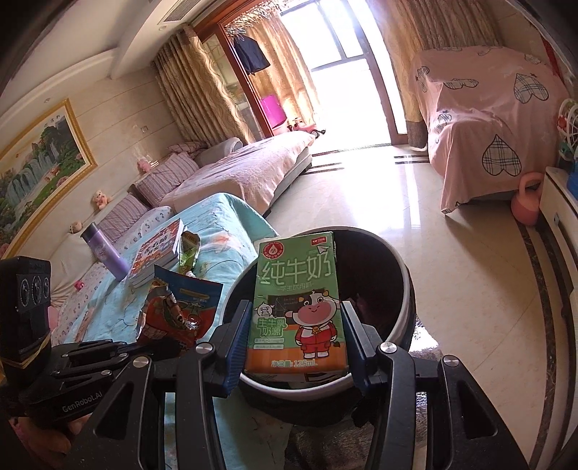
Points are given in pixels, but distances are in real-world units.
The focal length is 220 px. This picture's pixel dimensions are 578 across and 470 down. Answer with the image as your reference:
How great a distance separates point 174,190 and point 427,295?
222.4cm

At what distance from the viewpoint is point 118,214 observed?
5.624 feet

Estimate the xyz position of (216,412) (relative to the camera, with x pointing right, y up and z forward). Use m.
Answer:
(-0.071, -0.152, 0.156)

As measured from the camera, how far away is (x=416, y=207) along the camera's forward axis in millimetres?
1028

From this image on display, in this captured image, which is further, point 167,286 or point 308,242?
point 167,286

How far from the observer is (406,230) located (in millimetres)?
931

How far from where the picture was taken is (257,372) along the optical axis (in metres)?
0.090

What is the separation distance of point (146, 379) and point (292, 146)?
182.6 centimetres

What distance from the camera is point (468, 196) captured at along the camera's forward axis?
0.725 metres

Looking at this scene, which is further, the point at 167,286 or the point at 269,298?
the point at 167,286

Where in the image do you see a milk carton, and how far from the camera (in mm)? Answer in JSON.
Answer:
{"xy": [298, 307], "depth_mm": 106}

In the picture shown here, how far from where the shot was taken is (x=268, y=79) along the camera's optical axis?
2.756 m

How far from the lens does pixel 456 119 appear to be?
61.3 cm

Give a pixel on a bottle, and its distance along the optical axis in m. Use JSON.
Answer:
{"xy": [105, 251], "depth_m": 0.479}

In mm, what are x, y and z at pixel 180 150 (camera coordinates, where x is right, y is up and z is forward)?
(-1385, 1197, 2285)

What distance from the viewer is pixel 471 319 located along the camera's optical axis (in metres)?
0.504

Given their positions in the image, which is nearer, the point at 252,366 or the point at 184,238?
the point at 252,366

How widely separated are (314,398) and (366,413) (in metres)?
0.056

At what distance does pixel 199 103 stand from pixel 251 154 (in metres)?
1.309
